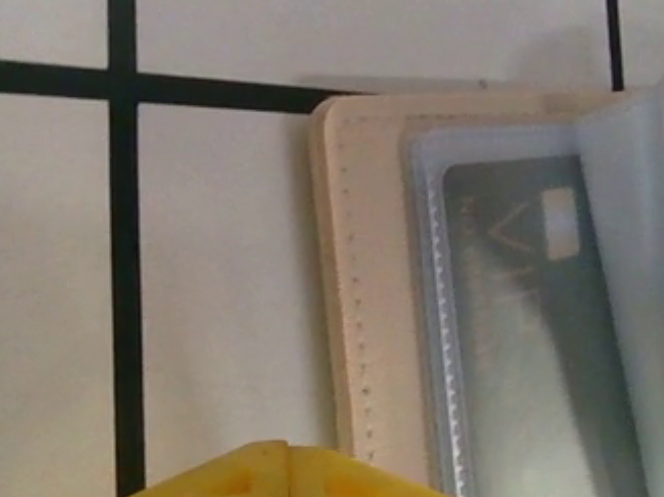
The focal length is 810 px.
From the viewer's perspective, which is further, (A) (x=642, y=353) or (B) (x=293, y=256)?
(A) (x=642, y=353)

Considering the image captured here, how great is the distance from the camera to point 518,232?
4.93 inches

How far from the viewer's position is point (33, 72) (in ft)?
0.30

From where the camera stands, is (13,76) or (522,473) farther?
(522,473)

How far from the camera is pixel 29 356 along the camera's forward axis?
9.0 cm

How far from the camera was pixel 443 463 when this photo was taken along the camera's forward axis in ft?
0.39

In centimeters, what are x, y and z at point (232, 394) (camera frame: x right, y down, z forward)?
(-1.3, 1.9, 10.6)

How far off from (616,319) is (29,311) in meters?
0.10

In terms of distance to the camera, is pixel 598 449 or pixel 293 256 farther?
pixel 598 449

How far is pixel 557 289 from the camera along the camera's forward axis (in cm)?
13.2

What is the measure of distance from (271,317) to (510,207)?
4.1 cm

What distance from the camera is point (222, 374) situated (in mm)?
105

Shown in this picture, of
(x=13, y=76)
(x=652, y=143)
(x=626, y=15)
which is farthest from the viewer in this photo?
(x=626, y=15)

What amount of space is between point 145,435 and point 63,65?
46mm

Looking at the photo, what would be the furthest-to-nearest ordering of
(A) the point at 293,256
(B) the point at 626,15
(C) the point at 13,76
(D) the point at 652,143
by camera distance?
(B) the point at 626,15 > (D) the point at 652,143 > (A) the point at 293,256 > (C) the point at 13,76

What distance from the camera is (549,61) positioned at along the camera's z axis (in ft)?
0.47

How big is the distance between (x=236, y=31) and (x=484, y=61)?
47mm

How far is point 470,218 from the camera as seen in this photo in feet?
0.39

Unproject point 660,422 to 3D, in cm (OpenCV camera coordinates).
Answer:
(5.5, 2.9, 14.2)

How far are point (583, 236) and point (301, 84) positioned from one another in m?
0.06

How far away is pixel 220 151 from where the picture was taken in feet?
0.34

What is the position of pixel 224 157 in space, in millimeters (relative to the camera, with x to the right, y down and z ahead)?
(-14, -12, 105)

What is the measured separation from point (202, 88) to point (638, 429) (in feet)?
0.31
